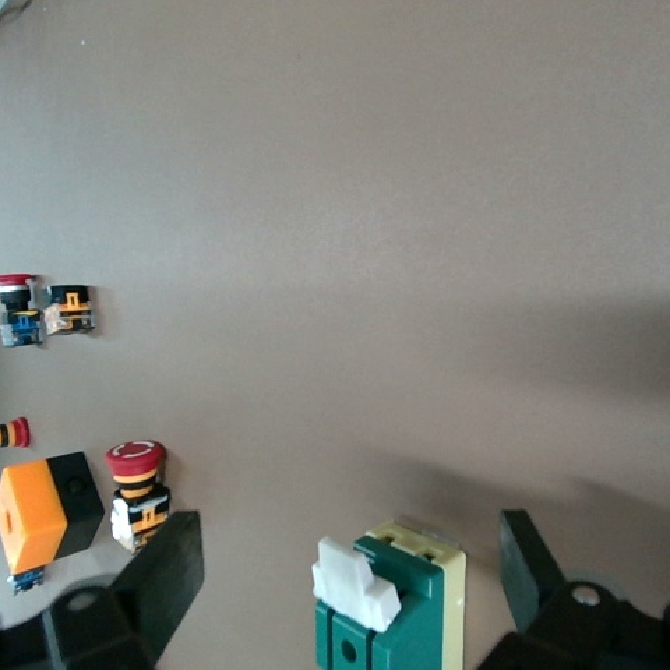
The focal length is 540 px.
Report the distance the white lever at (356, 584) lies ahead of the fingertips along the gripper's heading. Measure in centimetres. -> It's 3 cm.
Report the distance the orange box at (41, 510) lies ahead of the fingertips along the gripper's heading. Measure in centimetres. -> It's 30 cm.
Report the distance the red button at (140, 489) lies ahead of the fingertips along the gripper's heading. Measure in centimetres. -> It's 22 cm.
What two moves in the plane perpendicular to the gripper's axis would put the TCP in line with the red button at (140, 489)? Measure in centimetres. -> The gripper should go 17 cm left and 8 cm down.
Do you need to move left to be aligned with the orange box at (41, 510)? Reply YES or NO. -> YES
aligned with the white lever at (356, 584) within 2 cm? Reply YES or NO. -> NO
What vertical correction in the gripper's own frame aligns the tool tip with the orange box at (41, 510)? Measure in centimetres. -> For the arm to point straight at the orange box at (41, 510), its up/down shift in gripper coordinates is 13 cm down.
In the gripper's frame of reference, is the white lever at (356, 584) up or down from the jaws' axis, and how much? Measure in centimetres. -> Go 3 cm down.
